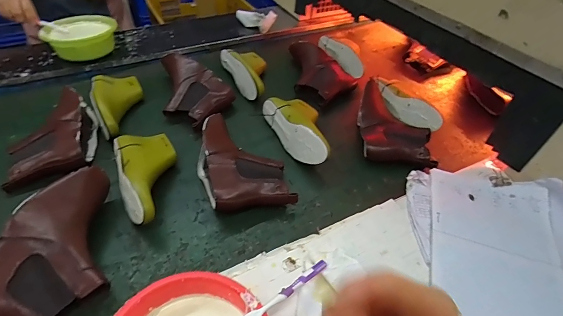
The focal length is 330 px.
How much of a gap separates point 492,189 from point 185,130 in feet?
2.191

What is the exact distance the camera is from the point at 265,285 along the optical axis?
49.3 cm

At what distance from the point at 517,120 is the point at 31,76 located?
45.43 inches

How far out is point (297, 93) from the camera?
0.916 metres

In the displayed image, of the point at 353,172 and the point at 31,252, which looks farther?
the point at 353,172

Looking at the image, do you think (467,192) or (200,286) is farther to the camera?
(467,192)

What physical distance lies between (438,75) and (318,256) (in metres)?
0.822

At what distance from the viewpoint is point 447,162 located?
2.504 feet

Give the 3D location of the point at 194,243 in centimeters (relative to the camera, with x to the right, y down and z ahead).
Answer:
(-15.1, 14.8, 57.1)

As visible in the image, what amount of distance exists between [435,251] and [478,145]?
0.381m

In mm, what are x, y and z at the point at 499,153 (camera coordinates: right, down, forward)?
(461, -9, 696)

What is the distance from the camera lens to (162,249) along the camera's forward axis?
0.561 meters

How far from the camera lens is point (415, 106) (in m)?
0.787

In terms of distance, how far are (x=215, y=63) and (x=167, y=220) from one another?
0.535 m

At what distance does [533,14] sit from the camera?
60.6 cm

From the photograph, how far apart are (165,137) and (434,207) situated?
55.9 centimetres

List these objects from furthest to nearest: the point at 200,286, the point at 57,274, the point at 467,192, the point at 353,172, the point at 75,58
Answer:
the point at 75,58
the point at 353,172
the point at 467,192
the point at 57,274
the point at 200,286

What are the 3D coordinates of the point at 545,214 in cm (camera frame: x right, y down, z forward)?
(47.8, 10.3, 59.5)

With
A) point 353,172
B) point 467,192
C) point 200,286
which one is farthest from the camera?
point 353,172

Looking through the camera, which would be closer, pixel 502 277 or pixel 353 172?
pixel 502 277

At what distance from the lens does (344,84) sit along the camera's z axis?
2.987 ft

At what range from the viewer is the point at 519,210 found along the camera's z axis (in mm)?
607

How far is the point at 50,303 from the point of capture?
1.473 feet
